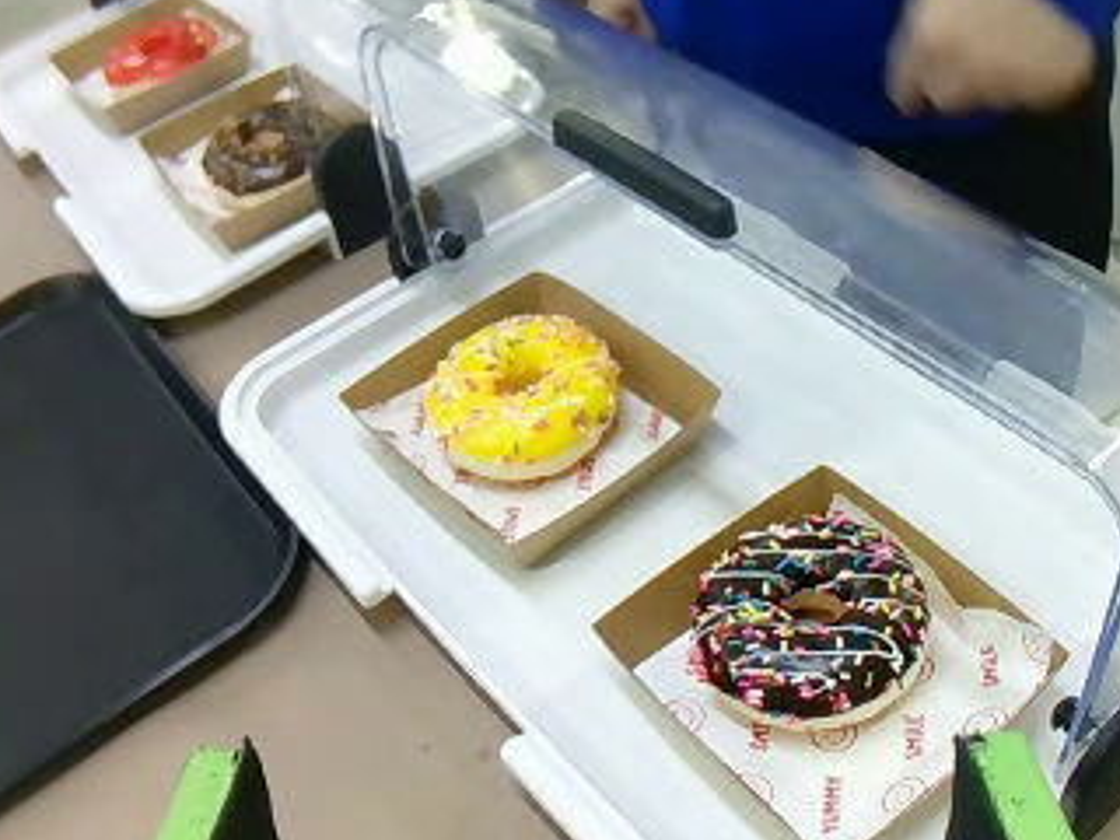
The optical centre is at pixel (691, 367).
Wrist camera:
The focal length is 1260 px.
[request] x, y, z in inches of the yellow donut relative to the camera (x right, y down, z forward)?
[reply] (-3.1, 0.5, 22.9)
